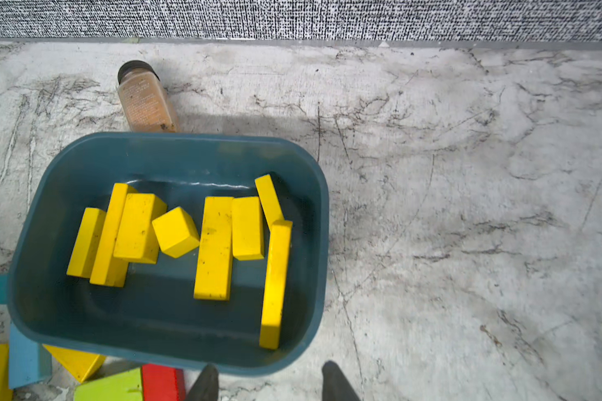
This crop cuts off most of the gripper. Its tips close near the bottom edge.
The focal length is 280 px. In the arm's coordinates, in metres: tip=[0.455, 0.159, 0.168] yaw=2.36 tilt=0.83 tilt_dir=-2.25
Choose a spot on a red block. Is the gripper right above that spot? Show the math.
Red block: at (163, 381)
Where the gripper would land: (286, 360)
Gap right in the image ≈ -0.105 m
Gap up in the image ≈ -0.020 m
Image right, in the arm's axes = (cos(yaw), sin(yaw)) = (cos(2.36), sin(2.36)) = (-0.710, 0.704)
Image up, in the arm's axes = (-sin(yaw), cos(yaw)) = (-0.704, -0.710)
Move = gap right × image right + gap up × image up = -0.105 × (-0.710, 0.704) + (-0.020) × (-0.704, -0.710) = (0.089, -0.060) m
Target = tip + move = (0.455, 0.159) + (0.089, -0.060) = (0.544, 0.099) m
Distance to move = √(0.089² + (-0.060)²) = 0.107 m
Lined up (within 0.02 m)? 0.107 ≥ 0.02, so no
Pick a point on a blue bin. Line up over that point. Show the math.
Blue bin: at (144, 322)
Where the gripper would land: (286, 360)
Gap right in the image ≈ -0.135 m
Gap up in the image ≈ 0.022 m
Image right, in the arm's axes = (cos(yaw), sin(yaw)) = (cos(2.36), sin(2.36)) = (-0.710, 0.704)
Image up, in the arm's axes = (-sin(yaw), cos(yaw)) = (-0.704, -0.710)
Move = gap right × image right + gap up × image up = -0.135 × (-0.710, 0.704) + 0.022 × (-0.704, -0.710) = (0.080, -0.111) m
Target = tip + move = (0.455, 0.159) + (0.080, -0.111) = (0.535, 0.048) m
Distance to move = √(0.080² + (-0.111)²) = 0.137 m
Lined up already (within 0.02 m)? 0.137 ≥ 0.02, so no
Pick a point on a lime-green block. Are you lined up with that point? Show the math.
Lime-green block: at (112, 396)
Where the gripper would land: (286, 360)
Gap right in the image ≈ -0.150 m
Gap up in the image ≈ -0.033 m
Image right, in the arm's axes = (cos(yaw), sin(yaw)) = (cos(2.36), sin(2.36)) = (-0.710, 0.704)
Image up, in the arm's axes = (-sin(yaw), cos(yaw)) = (-0.704, -0.710)
Move = gap right × image right + gap up × image up = -0.150 × (-0.710, 0.704) + (-0.033) × (-0.704, -0.710) = (0.130, -0.082) m
Target = tip + move = (0.455, 0.159) + (0.130, -0.082) = (0.585, 0.077) m
Distance to move = √(0.130² + (-0.082)²) = 0.154 m
Lined up (within 0.02 m)? 0.154 ≥ 0.02, so no
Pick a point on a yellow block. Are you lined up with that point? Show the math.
Yellow block: at (136, 247)
Where the gripper would land: (286, 360)
Gap right in the image ≈ -0.135 m
Gap up in the image ≈ 0.081 m
Image right, in the arm's axes = (cos(yaw), sin(yaw)) = (cos(2.36), sin(2.36)) = (-0.710, 0.704)
Image up, in the arm's axes = (-sin(yaw), cos(yaw)) = (-0.704, -0.710)
Move = gap right × image right + gap up × image up = -0.135 × (-0.710, 0.704) + 0.081 × (-0.704, -0.710) = (0.039, -0.153) m
Target = tip + move = (0.455, 0.159) + (0.039, -0.153) = (0.494, 0.006) m
Distance to move = √(0.039² + (-0.153)²) = 0.158 m
Lined up (within 0.02 m)? 0.158 ≥ 0.02, so no
